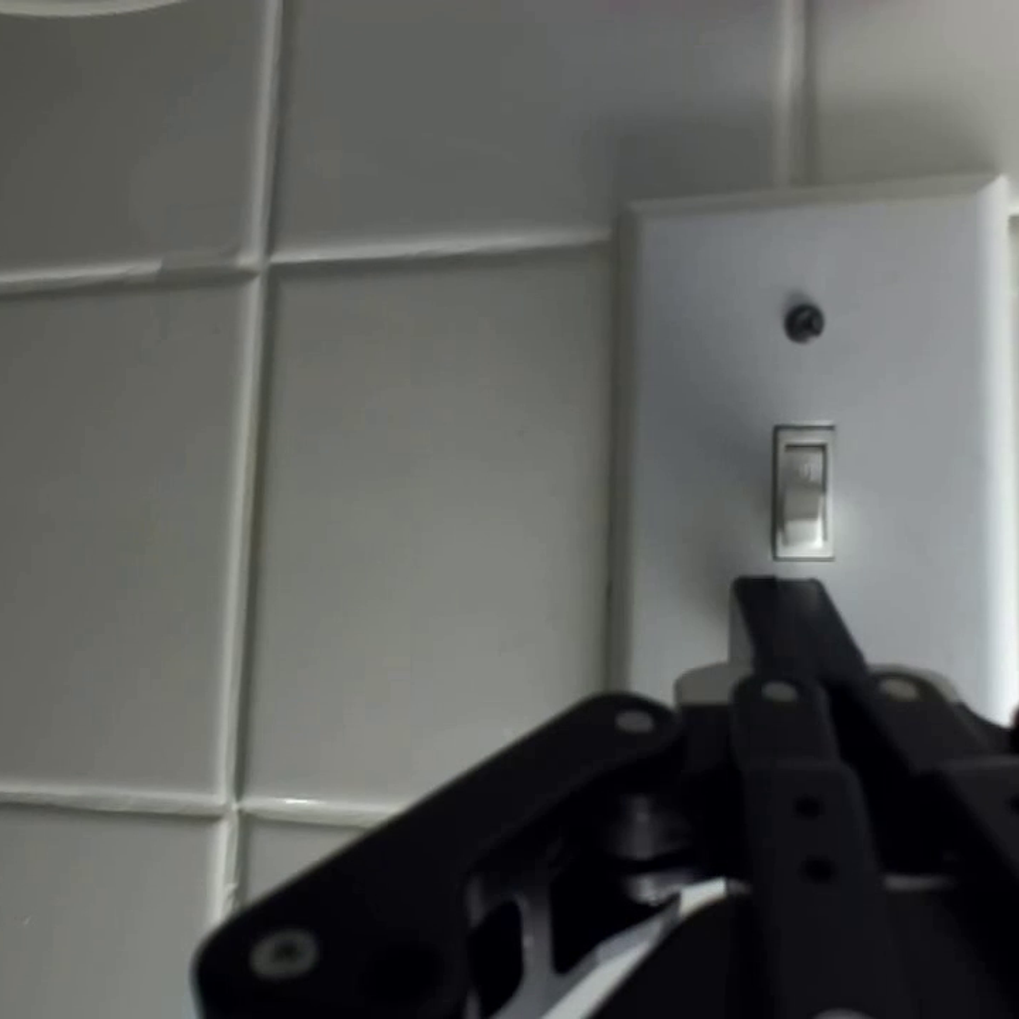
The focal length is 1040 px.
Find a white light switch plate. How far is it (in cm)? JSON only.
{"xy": [883, 252], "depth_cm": 18.3}
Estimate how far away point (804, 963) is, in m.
0.075
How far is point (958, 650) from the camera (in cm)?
17.1
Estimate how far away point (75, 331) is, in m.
0.226
